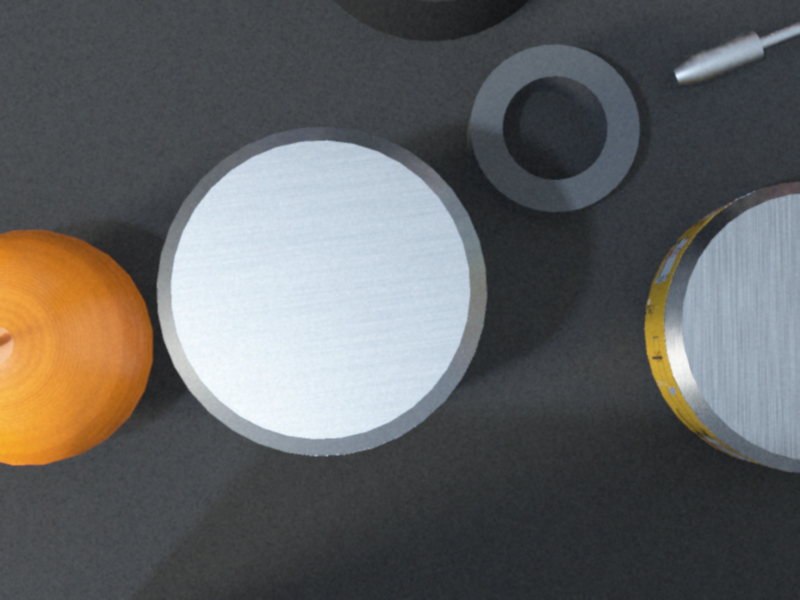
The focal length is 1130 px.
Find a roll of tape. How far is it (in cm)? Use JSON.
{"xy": [574, 83], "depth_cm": 34.7}
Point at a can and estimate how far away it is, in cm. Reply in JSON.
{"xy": [321, 291], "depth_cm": 24.9}
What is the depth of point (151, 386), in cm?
35.7
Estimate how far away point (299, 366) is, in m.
0.248
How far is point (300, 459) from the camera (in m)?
0.356
